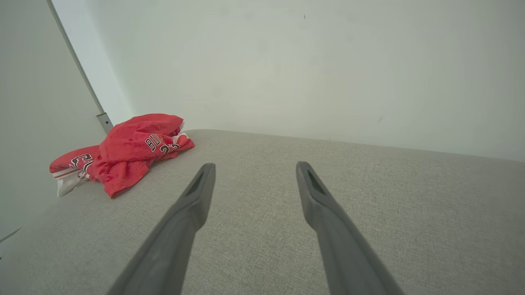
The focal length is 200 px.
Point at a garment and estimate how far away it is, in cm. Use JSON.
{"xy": [144, 140], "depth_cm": 38.7}
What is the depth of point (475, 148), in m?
0.416
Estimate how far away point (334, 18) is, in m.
0.433
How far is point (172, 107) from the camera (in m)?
0.854
